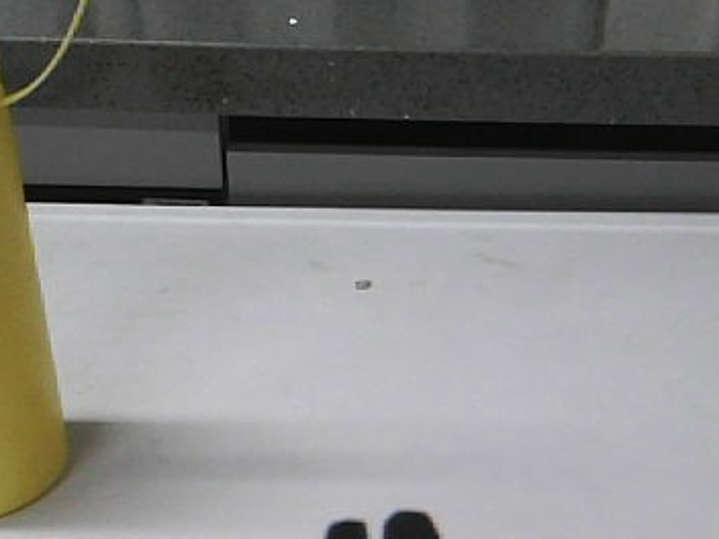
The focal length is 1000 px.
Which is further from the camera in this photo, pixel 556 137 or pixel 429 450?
pixel 556 137

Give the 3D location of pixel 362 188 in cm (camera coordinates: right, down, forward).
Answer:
(0.2, -4.7, 59.2)

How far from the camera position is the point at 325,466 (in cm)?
37.9

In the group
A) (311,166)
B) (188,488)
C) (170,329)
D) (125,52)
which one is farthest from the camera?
(311,166)

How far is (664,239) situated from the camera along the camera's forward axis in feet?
1.807

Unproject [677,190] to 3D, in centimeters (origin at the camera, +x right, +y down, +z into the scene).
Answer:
(18.4, -4.5, 58.4)

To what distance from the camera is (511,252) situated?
0.536 meters

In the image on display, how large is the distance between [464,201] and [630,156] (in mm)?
97

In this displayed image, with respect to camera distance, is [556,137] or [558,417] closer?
[558,417]

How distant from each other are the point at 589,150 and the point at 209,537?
1.124ft

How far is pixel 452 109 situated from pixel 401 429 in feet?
0.704

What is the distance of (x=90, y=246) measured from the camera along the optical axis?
1.776ft

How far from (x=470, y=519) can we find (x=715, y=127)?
329mm

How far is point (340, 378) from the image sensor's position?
43.2cm

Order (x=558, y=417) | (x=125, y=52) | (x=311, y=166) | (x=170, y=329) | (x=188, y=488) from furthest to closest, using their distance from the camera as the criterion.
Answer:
1. (x=311, y=166)
2. (x=125, y=52)
3. (x=170, y=329)
4. (x=558, y=417)
5. (x=188, y=488)

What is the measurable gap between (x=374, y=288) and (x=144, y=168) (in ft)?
0.578

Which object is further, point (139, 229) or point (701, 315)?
point (139, 229)

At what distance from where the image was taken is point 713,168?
57.6cm

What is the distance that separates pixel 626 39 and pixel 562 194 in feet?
0.301

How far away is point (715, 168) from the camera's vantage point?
0.576 metres

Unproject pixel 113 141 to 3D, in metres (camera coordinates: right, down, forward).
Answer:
(-0.142, -0.073, 0.588)

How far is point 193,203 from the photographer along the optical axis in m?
0.603

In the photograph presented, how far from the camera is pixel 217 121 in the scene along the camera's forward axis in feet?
1.890
